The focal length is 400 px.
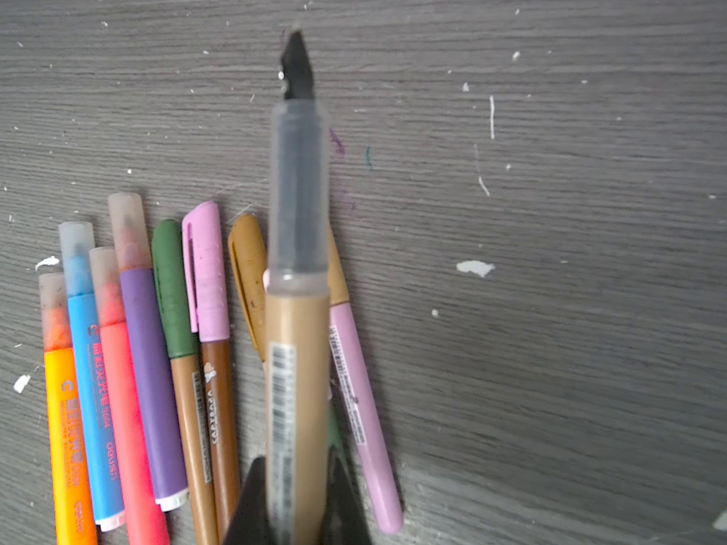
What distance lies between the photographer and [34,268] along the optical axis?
0.192 m

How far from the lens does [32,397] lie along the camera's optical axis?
18.8 cm

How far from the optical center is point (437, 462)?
0.164 m

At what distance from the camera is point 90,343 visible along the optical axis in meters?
0.173

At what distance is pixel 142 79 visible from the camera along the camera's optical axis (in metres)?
0.189

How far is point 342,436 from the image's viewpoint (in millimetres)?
168

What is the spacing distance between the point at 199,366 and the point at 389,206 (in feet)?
0.348

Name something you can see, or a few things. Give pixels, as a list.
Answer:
- tan pen (298, 355)

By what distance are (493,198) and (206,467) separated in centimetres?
15.7

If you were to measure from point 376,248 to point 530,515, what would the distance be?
0.344ft

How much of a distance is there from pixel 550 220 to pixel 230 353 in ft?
0.455

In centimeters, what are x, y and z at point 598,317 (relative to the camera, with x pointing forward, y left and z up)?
(16.1, -8.1, -1.4)

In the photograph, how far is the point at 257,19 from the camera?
181mm

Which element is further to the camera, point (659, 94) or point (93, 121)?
point (93, 121)

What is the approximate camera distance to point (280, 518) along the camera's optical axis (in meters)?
0.071

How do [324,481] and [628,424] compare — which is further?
[628,424]

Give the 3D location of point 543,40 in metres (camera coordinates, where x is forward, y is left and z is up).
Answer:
(0.168, -0.069, 0.087)

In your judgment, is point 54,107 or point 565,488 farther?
point 54,107
